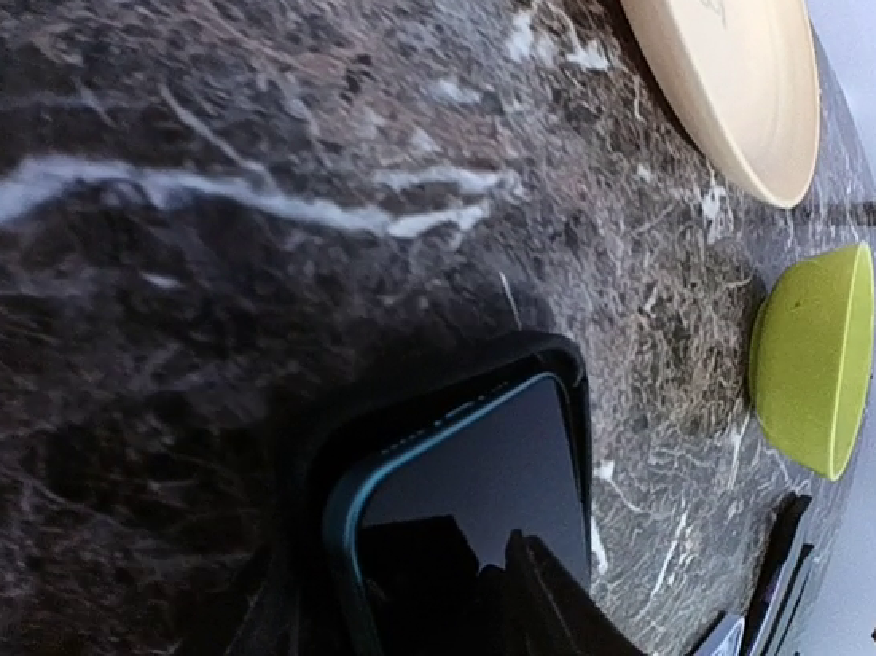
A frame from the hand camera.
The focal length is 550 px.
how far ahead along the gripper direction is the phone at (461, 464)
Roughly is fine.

1 centimeter

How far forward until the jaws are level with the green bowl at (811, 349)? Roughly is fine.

9 centimeters

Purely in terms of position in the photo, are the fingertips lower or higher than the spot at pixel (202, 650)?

Higher

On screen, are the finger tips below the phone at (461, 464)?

Yes

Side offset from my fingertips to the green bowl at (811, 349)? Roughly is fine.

17 centimeters right

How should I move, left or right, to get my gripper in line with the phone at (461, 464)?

Right

